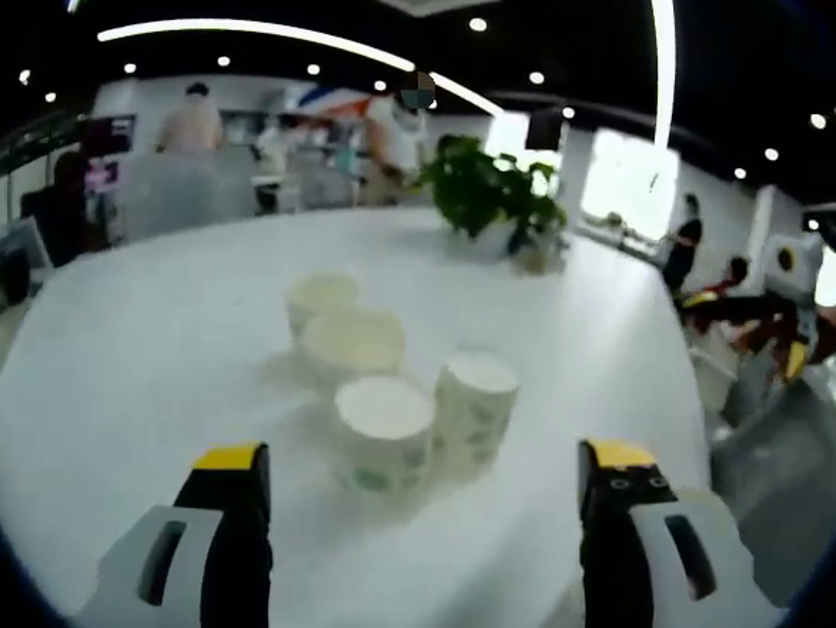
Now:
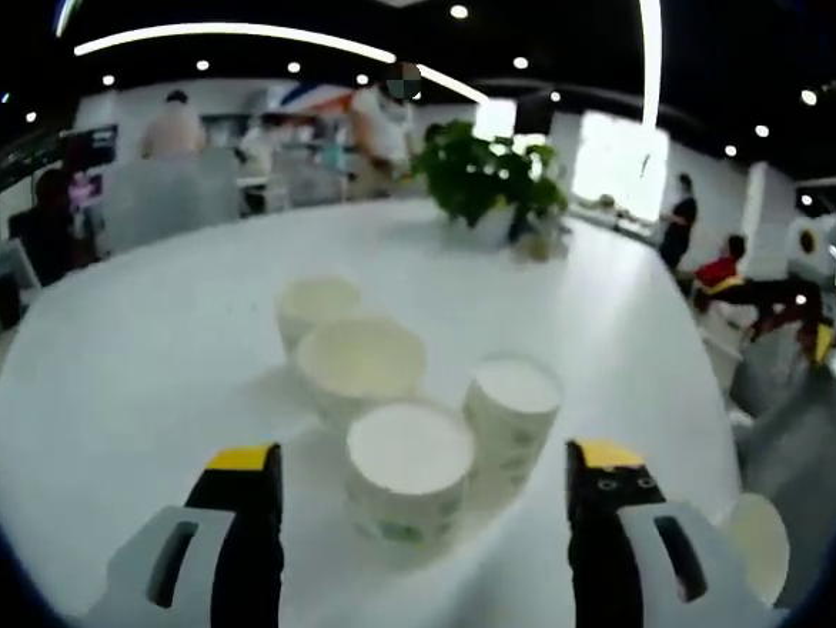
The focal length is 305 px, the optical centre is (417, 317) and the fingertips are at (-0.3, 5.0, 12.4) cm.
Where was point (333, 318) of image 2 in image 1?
[338, 308]
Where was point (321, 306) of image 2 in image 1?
[328, 297]
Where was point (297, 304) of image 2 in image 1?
[305, 296]
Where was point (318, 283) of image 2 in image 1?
[326, 279]
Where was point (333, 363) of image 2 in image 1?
[336, 343]
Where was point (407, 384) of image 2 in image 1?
[394, 365]
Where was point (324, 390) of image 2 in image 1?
[326, 364]
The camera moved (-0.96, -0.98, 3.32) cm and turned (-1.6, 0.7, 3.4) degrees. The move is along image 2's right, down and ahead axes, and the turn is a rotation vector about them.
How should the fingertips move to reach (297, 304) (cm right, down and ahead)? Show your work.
Same point in image 1: (305, 296)
Lens distortion: small
Corrected for the turn = (305, 296) rotated by (1.6, -0.7, -3.4) degrees = (299, 294)
Parallax in y = 294 - 304 = -10 px
Pixels from centre = 294 - 317 = -23 px
Depth = (focal length * move down - pixels from centre * move ahead) / parallax = (305 * (-0.98) - (-23) * 3.32) / (-10) = (-298.9 - (-76.36)) / (-10) = -222.54 / (-10) = 22.3 cm
Right of the camera ~ -9.3 cm
Down from the camera ~ -1.0 cm
Offset = (right, down, depth) - fingertips = (-9.3, -1.0, 22.3) - (-0.3, 5.0, 12.4) = (-9.0, -6.0, 9.9) cm
Would closing now pinch that exact spot? no
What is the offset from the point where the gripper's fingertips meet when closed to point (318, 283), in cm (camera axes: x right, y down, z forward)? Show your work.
Same point in image 1: (326, 279)
Lens distortion: small
Corrected for the turn = (326, 279) rotated by (1.6, -0.7, -3.4) degrees = (319, 276)
Parallax in y = 276 - 283 = -7 px, too small to triangulate
Depth by eye ~ 24.0 cm
Right of the camera ~ -8.1 cm
Down from the camera ~ -2.8 cm
Offset = (right, down, depth) - fingertips = (-8.1, -2.8, 24.0) - (-0.3, 5.0, 12.4) = (-7.8, -7.8, 11.6) cm
Would closing now pinch that exact spot? no
